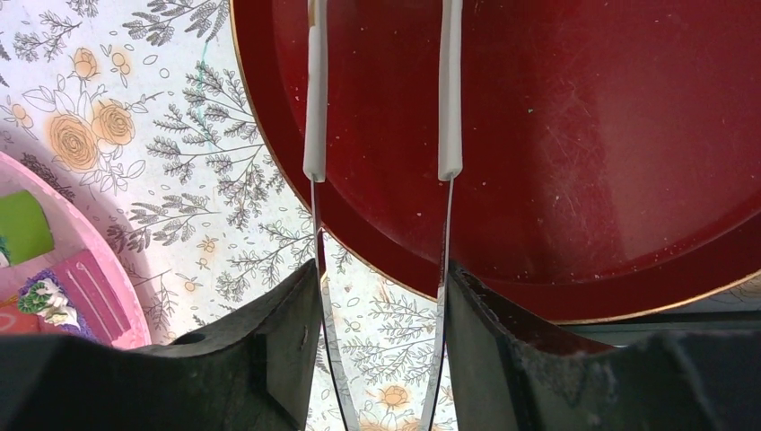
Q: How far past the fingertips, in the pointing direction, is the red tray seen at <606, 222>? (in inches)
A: 1.9
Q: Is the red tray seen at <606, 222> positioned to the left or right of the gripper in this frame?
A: right
